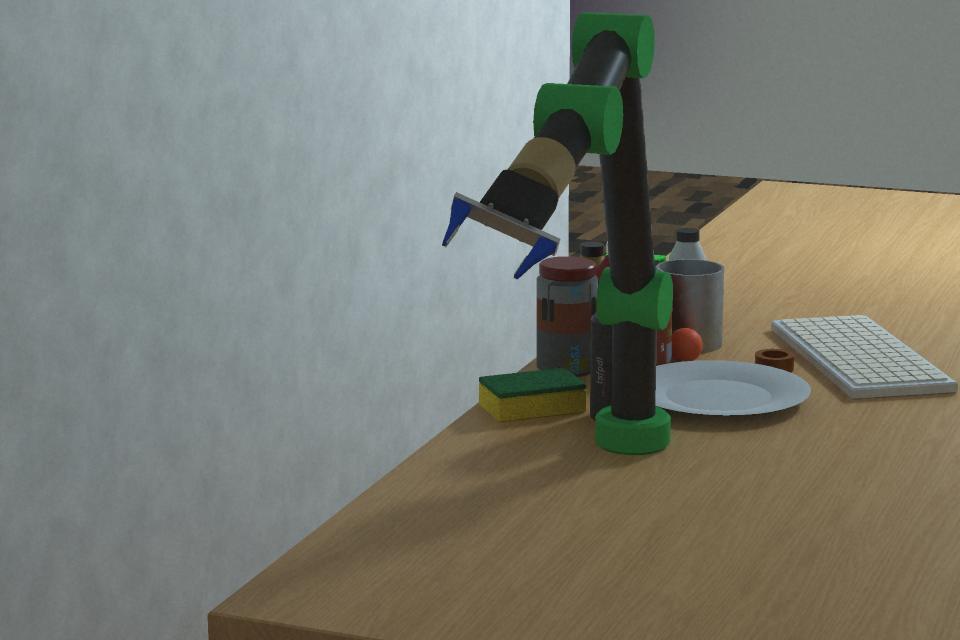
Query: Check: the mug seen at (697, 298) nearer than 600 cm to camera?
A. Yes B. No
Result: A. Yes
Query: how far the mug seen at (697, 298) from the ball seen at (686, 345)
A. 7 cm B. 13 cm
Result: A. 7 cm
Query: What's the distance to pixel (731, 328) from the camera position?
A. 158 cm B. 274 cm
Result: B. 274 cm
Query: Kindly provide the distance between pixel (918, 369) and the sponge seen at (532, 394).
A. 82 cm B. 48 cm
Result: B. 48 cm
